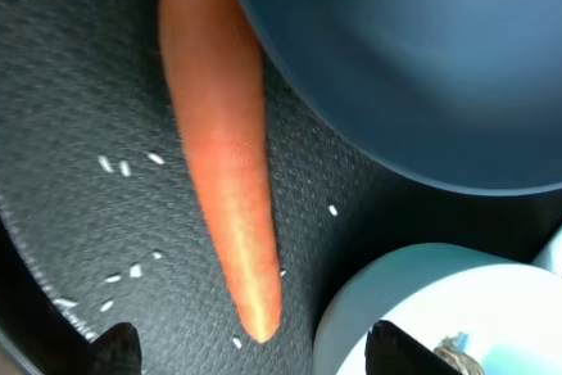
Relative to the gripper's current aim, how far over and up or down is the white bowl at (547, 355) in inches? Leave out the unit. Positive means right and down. [+5.1, +2.8]
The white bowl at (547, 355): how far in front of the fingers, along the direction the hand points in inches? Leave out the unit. 2.5
